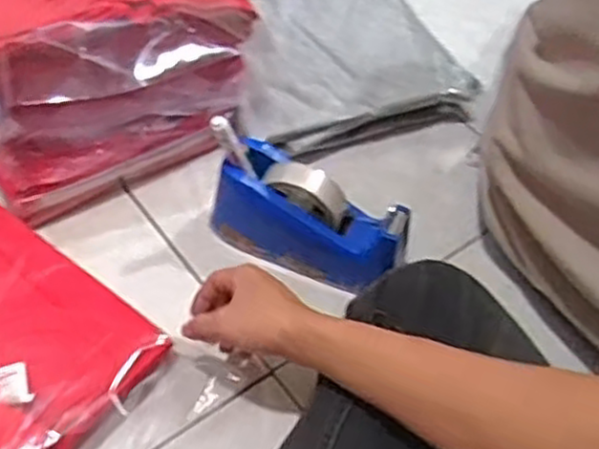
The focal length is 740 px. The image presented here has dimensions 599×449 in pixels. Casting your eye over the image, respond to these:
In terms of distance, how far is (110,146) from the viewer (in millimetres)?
755

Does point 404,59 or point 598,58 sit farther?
point 404,59

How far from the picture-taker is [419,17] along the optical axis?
40.05 inches

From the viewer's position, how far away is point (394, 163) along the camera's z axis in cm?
87.0

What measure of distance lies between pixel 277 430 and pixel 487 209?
301 mm

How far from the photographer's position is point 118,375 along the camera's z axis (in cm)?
63.3

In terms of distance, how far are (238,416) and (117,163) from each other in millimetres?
298

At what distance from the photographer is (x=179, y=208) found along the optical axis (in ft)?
2.808

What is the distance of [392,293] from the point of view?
0.646 metres

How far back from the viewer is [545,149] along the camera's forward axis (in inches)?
25.31

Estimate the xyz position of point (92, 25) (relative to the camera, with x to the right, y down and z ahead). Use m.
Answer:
(-0.196, -0.188, 0.673)

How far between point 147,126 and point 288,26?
0.921ft

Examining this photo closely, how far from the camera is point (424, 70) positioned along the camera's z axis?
35.79 inches

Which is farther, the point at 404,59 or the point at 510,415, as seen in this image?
the point at 404,59

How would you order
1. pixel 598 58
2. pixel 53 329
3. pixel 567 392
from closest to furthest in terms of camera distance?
pixel 567 392
pixel 598 58
pixel 53 329

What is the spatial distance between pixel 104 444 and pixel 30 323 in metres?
0.131

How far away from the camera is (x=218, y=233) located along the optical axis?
2.594ft

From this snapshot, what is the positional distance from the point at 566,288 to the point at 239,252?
0.312m

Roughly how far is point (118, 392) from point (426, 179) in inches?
16.98

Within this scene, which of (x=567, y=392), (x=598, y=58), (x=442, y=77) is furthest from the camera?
(x=442, y=77)

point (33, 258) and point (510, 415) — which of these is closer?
point (510, 415)

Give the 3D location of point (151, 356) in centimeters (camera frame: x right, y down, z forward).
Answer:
(-13.3, 11.8, 64.9)

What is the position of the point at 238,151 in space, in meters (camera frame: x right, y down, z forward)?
(-0.062, -0.071, 0.719)
